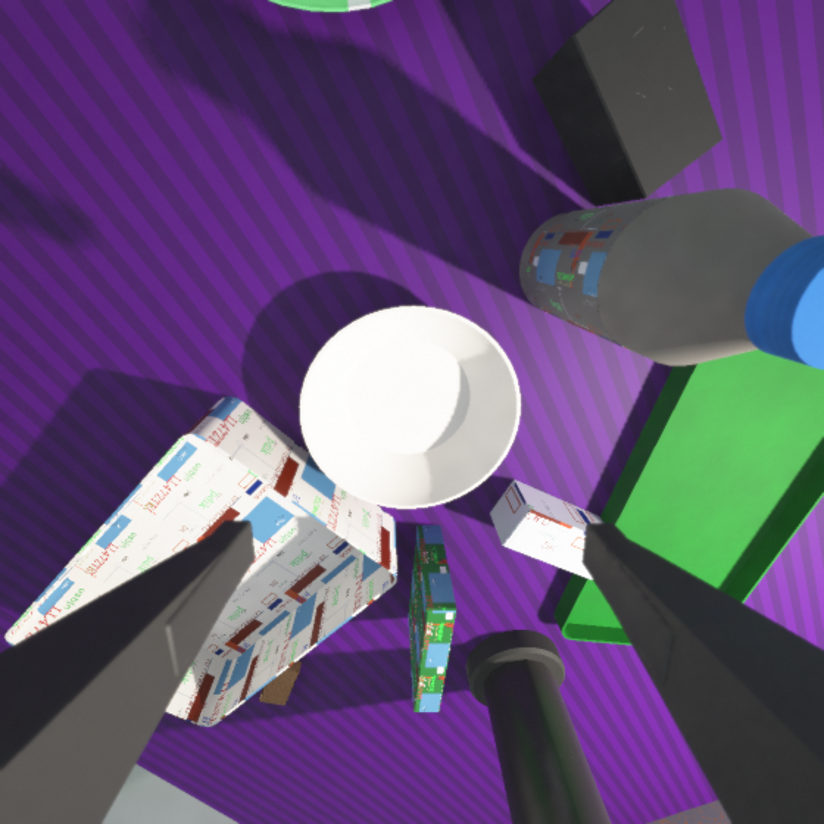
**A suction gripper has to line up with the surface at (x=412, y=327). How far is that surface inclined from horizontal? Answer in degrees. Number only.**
50

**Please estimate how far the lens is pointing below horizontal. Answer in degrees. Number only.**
66

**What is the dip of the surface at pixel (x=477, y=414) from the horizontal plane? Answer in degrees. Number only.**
48

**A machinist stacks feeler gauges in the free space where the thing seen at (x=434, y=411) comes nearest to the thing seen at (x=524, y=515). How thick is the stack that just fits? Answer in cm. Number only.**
3.8

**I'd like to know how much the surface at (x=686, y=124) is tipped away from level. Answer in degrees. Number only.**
0

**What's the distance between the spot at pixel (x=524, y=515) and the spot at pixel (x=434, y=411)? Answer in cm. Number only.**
9.2

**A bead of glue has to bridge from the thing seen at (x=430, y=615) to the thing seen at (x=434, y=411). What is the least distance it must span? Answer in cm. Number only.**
4.1

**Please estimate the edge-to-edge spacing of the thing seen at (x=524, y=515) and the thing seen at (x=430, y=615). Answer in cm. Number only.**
3.9

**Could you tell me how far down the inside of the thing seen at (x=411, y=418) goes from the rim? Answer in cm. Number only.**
2.9

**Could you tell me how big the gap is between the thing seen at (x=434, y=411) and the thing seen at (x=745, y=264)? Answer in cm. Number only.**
3.2

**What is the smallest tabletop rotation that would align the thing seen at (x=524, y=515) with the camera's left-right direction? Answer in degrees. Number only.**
27

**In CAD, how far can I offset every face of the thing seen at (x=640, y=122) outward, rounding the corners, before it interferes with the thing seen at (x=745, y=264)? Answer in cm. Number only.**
0.4

